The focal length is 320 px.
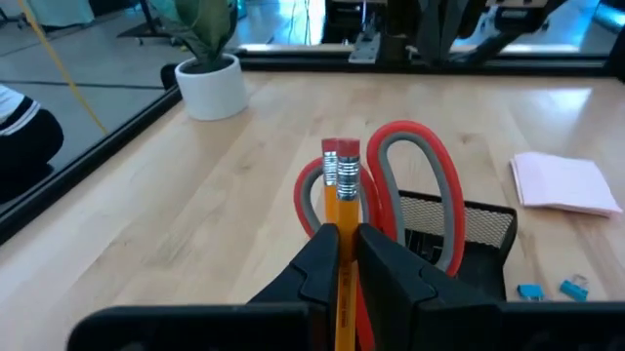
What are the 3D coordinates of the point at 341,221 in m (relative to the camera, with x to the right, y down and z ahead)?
(0.008, 0.014, 0.103)

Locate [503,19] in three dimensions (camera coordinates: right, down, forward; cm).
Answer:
(15.9, -13.5, 26.4)

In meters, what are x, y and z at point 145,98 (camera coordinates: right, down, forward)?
(-1.611, -0.763, 2.974)

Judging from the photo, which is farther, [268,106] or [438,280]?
[268,106]

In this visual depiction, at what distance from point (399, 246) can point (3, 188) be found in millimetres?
2132

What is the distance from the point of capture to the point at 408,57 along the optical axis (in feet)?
1.967

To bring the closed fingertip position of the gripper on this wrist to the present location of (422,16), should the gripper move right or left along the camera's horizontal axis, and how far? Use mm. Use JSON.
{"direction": "right", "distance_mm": 67}

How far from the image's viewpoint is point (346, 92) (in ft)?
1.798

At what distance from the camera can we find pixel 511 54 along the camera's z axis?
22.97 inches

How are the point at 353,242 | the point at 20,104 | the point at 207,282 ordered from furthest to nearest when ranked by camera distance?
the point at 20,104 > the point at 207,282 > the point at 353,242

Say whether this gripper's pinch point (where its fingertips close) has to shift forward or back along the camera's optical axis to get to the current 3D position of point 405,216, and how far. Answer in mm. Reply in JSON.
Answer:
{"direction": "forward", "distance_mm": 169}

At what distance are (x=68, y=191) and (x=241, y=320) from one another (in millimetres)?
452

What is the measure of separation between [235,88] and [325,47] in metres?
0.278

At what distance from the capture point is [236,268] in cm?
27.8

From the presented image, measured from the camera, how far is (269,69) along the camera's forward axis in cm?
65.6

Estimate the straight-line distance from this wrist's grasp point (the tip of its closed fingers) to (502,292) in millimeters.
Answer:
198

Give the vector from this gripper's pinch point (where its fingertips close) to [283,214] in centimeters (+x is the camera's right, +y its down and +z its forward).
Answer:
(-4.2, 1.8, 21.6)

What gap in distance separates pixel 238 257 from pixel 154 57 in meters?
4.339

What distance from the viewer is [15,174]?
1592 mm

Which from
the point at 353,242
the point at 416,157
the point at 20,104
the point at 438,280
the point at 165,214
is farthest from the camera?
the point at 20,104

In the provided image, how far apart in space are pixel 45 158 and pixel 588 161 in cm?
229.9

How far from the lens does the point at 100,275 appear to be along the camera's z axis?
0.922ft

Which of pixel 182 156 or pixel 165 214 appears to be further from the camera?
pixel 182 156

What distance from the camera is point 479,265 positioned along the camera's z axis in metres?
0.259

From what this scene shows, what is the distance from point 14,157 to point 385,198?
2.145m

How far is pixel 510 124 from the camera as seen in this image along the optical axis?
1.422ft

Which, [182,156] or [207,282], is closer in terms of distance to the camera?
[207,282]
